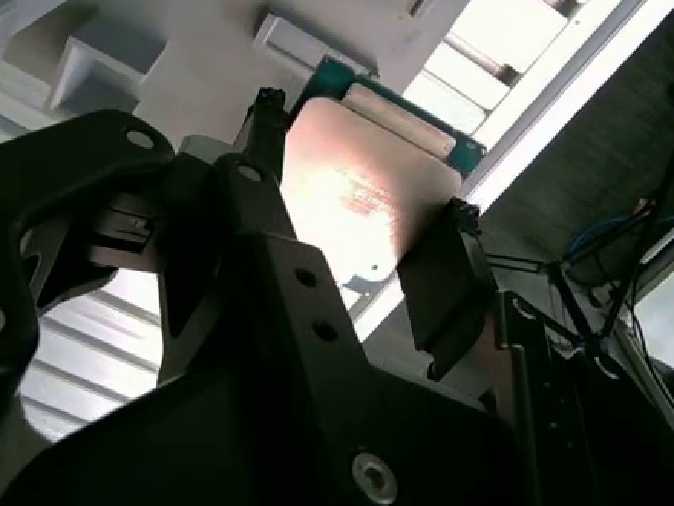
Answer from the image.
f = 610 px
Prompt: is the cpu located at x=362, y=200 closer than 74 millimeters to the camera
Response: Nope

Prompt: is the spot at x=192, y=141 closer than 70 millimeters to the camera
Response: Nope

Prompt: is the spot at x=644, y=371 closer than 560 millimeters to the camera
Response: Nope

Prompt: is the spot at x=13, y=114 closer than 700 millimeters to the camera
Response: Yep

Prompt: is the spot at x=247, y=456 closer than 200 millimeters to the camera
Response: Yep

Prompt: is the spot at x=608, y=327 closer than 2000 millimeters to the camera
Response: Yep

